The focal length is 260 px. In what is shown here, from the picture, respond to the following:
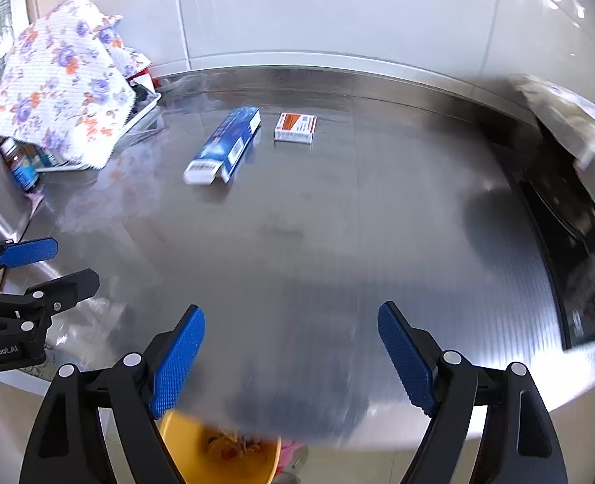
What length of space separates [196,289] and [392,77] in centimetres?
47.1

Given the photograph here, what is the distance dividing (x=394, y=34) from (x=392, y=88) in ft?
0.355

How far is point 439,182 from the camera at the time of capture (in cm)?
28.6

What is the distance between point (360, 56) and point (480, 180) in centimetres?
29.6

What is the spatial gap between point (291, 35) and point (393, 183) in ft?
1.086

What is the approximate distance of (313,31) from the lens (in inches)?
13.50

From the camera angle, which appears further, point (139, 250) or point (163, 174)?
point (163, 174)

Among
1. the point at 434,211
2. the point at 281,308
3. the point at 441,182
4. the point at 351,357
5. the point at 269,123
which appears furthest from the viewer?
the point at 269,123

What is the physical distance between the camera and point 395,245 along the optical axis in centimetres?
23.0

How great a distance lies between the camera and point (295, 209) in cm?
25.6

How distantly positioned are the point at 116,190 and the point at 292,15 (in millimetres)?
402

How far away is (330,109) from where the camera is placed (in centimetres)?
38.6

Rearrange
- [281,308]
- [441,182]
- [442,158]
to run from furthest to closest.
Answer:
[442,158] → [441,182] → [281,308]

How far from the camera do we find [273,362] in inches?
6.75

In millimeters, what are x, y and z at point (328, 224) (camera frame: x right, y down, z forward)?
(29, -16, 244)

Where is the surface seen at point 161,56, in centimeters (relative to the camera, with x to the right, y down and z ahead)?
(-28.7, -39.4, 38.7)

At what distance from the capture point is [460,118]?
408 millimetres

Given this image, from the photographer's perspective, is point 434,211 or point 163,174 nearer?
point 434,211

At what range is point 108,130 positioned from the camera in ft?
1.045

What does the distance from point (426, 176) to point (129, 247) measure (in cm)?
35.5

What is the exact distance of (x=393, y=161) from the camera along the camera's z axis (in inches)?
12.04

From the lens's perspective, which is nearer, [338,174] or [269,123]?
[338,174]

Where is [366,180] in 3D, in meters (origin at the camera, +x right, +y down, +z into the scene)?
(0.079, -0.070, 0.283)
